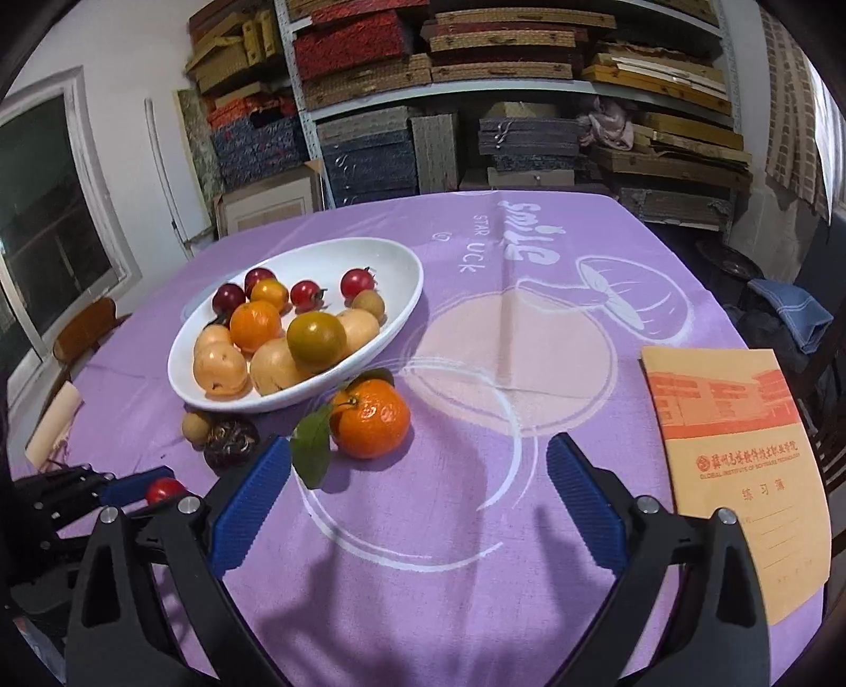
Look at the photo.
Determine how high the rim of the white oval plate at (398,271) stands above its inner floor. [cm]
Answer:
about 2.9 centimeters
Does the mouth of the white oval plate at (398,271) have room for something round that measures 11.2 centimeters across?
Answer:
yes
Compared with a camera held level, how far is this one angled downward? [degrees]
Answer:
about 39 degrees
